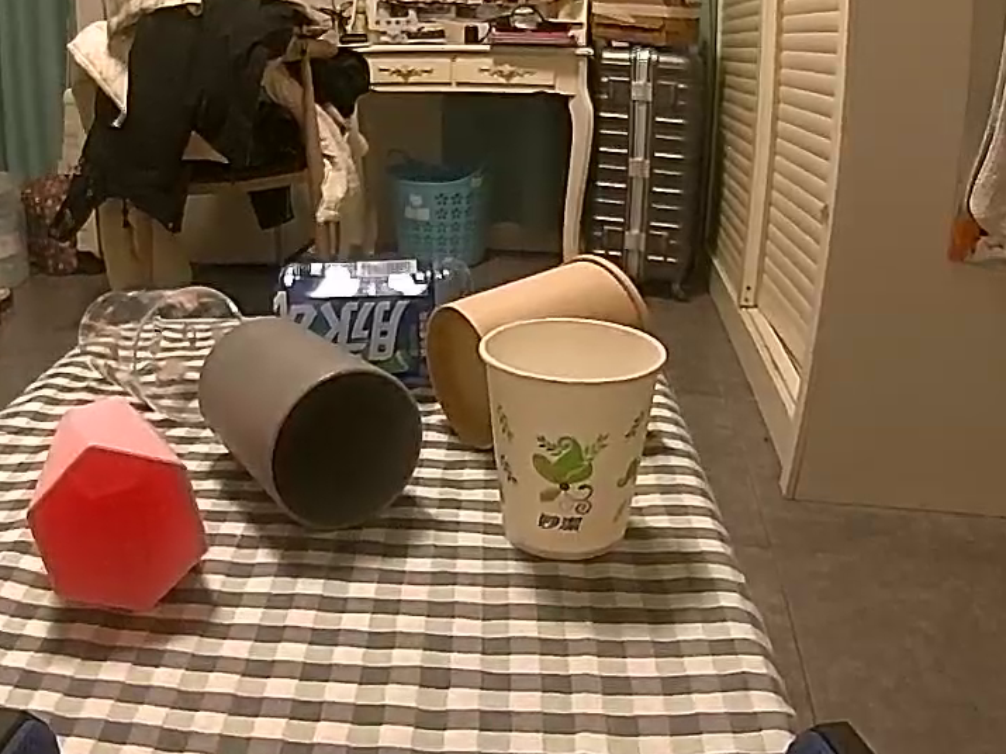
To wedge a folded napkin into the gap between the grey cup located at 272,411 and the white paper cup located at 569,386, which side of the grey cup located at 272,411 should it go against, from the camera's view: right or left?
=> right
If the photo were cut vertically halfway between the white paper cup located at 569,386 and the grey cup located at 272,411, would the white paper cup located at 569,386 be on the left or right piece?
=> right
